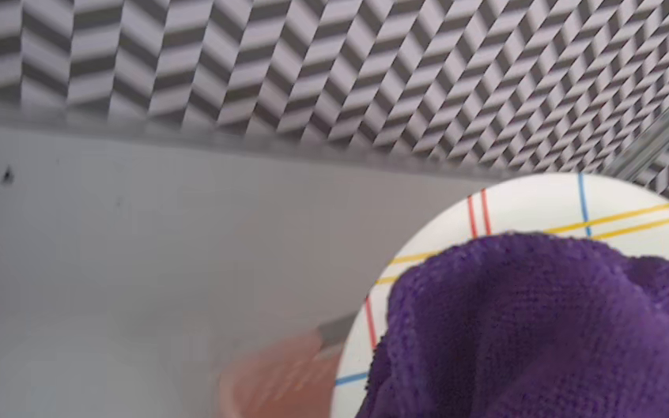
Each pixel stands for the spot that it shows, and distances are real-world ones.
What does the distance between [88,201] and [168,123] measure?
3.63 inches

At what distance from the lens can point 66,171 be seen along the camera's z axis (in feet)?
1.49

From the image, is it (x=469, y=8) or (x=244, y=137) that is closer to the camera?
(x=469, y=8)

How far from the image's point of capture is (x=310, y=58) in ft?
1.57

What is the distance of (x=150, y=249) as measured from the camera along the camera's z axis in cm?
44.1

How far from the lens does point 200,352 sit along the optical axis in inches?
16.03

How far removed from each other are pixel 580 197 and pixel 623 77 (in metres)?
0.44

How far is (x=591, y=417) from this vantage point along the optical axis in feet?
0.21

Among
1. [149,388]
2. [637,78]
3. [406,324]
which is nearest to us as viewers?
[406,324]

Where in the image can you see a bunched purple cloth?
(538, 411)

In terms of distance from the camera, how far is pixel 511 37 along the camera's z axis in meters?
0.50

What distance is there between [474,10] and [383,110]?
13.1 cm

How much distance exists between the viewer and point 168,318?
41.4 cm

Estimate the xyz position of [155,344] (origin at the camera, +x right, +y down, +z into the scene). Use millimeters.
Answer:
(-113, 87, 400)

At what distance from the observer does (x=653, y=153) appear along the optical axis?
0.70 metres

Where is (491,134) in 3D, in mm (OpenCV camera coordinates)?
(195, -86, 632)

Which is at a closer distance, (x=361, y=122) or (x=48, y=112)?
(x=48, y=112)

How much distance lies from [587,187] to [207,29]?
306 mm
